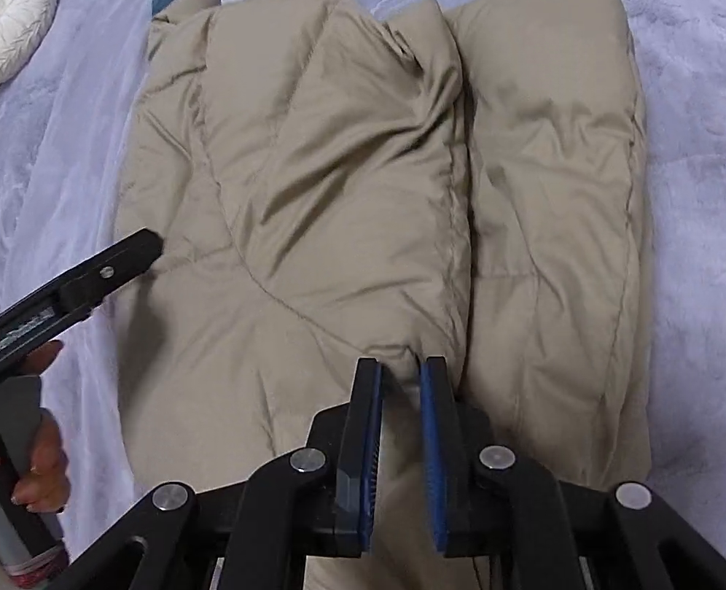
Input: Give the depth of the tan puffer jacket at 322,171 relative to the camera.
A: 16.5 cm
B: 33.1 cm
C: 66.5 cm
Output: A: 16.5 cm
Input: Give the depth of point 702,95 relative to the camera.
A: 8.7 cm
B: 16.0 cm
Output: B: 16.0 cm
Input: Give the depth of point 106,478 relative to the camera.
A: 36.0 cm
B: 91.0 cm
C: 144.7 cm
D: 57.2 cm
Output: A: 36.0 cm
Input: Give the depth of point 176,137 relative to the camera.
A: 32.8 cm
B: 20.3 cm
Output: B: 20.3 cm
